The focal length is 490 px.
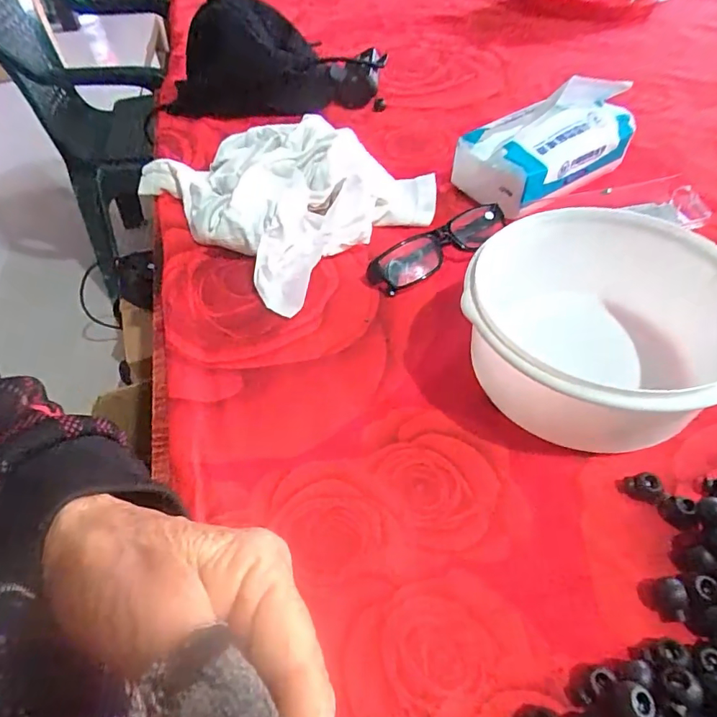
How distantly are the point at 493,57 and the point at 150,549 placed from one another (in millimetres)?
836

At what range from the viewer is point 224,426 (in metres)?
0.32

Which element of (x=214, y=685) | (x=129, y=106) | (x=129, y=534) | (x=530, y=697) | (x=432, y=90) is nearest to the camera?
(x=214, y=685)

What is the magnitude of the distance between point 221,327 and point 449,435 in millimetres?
196

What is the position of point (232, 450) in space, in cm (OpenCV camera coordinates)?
(-8.1, 5.9, 31.1)

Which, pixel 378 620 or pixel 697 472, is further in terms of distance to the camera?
pixel 697 472

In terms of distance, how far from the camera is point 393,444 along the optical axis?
314 millimetres

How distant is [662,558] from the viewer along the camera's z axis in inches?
10.16

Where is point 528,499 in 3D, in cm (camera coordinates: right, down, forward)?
(10.0, 8.3, 28.5)

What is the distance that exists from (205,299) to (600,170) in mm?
416

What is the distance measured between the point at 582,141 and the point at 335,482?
15.25 inches

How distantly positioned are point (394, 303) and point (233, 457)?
179 millimetres

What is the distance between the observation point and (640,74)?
0.72 meters

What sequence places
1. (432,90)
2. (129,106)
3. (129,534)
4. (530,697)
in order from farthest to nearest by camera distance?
(129,106), (432,90), (530,697), (129,534)

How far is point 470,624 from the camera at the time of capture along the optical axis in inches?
9.64

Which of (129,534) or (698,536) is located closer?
(129,534)

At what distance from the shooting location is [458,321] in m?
0.37

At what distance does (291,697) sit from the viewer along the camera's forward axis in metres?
0.15

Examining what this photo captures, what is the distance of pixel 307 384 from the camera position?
0.35m

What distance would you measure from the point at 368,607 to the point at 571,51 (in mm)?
820

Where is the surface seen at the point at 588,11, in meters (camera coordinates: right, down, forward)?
(0.421, -0.635, 0.888)

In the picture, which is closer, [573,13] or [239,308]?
[239,308]

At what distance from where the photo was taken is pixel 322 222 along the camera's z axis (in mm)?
434
